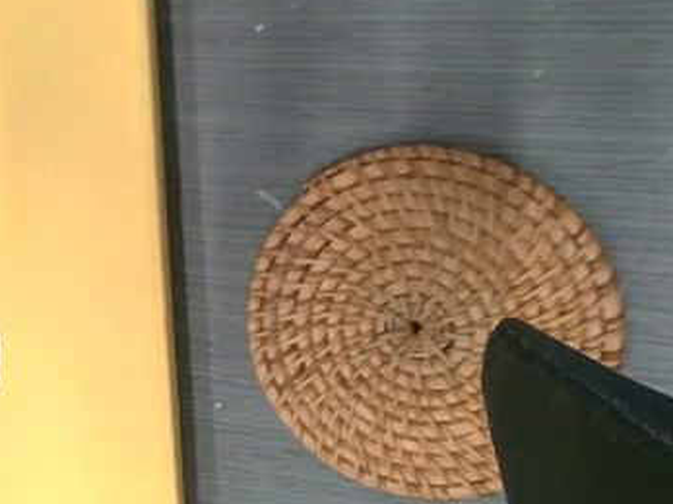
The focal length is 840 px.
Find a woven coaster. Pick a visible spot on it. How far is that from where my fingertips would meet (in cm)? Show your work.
Where the fingertips would meet: at (232, 337), depth ~ 14.9 cm
Woven coaster: at (433, 318), depth ~ 24.1 cm
Ahead = object depth - fingertip depth = 24.1 - 14.9 = 9.2 cm
Right of the fingertips ~ 5.6 cm
Down from the fingertips ~ 0.6 cm
Distance = sqrt(ahead**2 + right**2 + down**2) = sqrt(9.2**2 + 5.6**2 + 0.6**2) = 10.8 cm
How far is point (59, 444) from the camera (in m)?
0.293
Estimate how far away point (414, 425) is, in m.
0.249
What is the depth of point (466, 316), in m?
0.237
